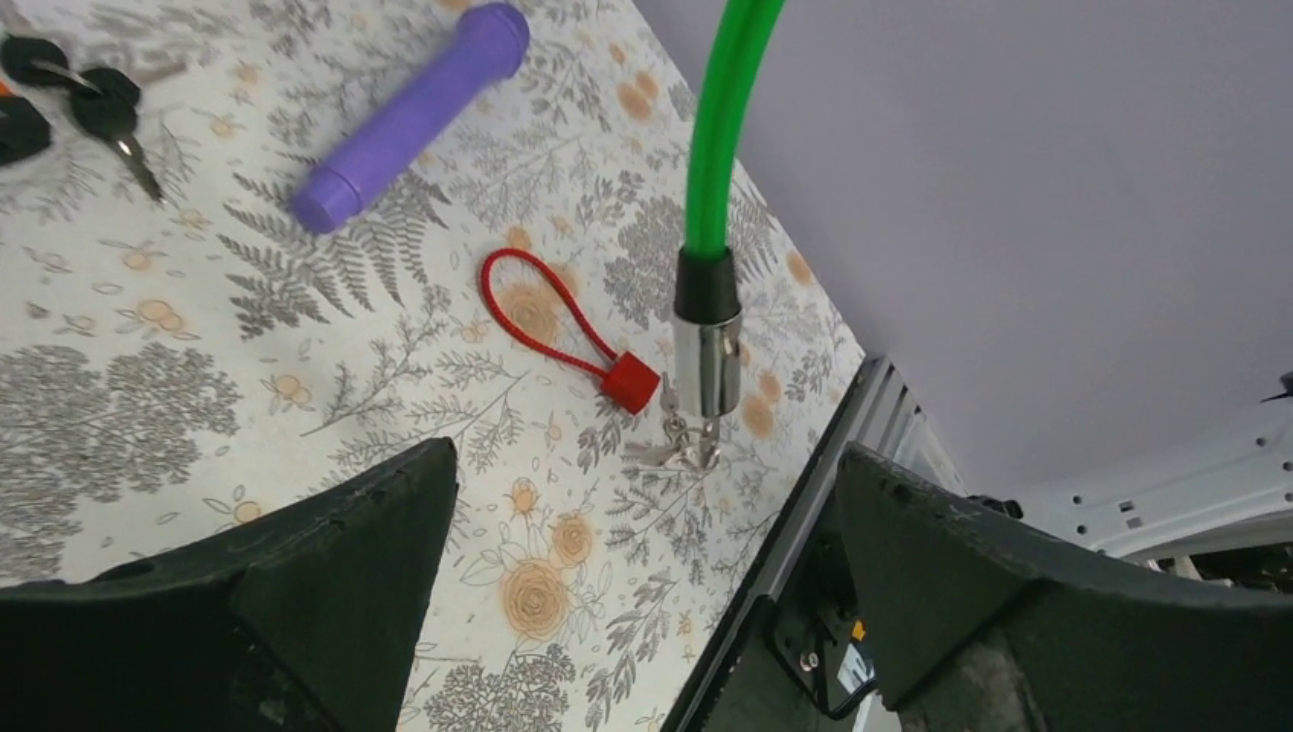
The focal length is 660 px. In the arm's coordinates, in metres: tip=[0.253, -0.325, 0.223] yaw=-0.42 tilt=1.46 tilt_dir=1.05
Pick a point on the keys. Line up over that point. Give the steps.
Keys: at (679, 447)
Spot straight below the gripper: (332, 605)
Error right in the image ≈ 0.206 m
Error up in the image ≈ 0.137 m
Image right, in the arm's axes = (cos(yaw), sin(yaw)) = (cos(-0.42), sin(-0.42)) = (0.913, -0.408)
Image up, in the arm's axes = (-sin(yaw), cos(yaw)) = (0.408, 0.913)
Move = error right × image right + error up × image up = 0.206 × (0.913, -0.408) + 0.137 × (0.408, 0.913) = (0.244, 0.041) m
New position = tip + move = (0.253, -0.325) + (0.244, 0.041) = (0.497, -0.284) m
Length of the move = √(0.244² + 0.041²) = 0.247 m
Lined up to begin with (within 0.02 m)? 0.247 ≥ 0.02, so no
